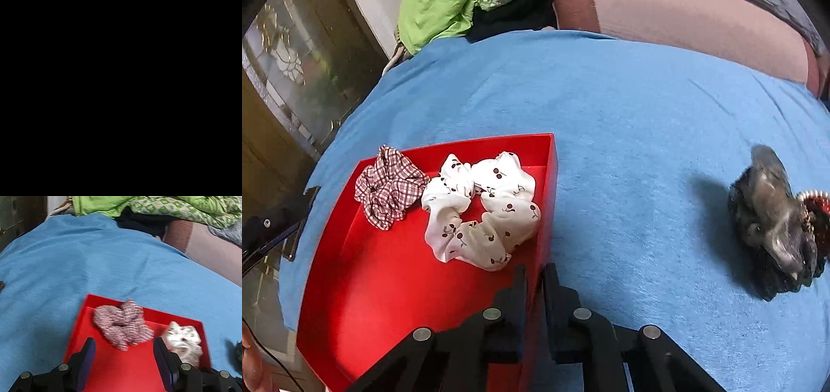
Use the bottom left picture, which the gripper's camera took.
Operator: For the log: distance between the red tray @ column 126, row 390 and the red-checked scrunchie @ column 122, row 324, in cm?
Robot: 10.0 centimetres.
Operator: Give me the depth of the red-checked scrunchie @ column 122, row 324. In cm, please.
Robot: 20.0 centimetres.
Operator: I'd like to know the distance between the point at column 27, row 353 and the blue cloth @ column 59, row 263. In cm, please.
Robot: 22.3 centimetres.
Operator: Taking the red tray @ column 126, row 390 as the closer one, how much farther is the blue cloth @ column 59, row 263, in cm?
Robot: 15.5 centimetres.
